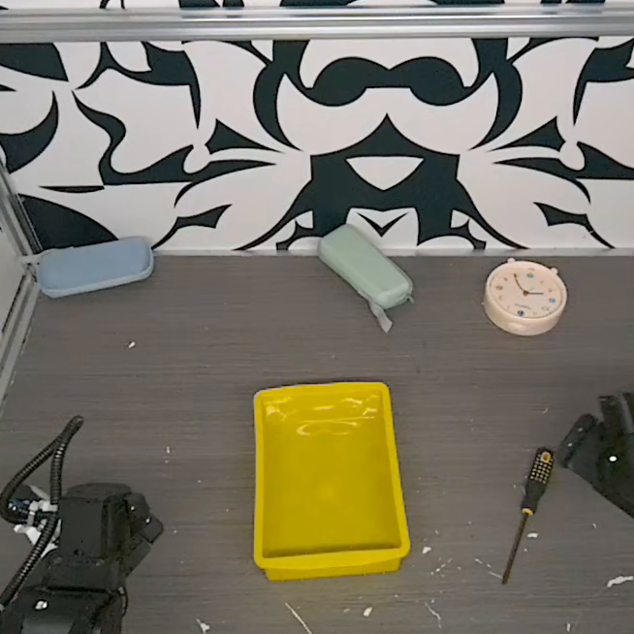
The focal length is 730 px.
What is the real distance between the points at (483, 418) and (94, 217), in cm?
71.4
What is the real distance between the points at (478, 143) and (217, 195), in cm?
42.3
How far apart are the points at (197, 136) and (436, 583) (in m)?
0.723
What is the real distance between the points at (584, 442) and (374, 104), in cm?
56.9
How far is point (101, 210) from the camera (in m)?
1.211
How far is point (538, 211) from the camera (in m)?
1.223
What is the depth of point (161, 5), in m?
0.948
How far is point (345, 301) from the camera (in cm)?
117.0
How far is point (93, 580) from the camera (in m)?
0.636
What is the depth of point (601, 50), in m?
1.004
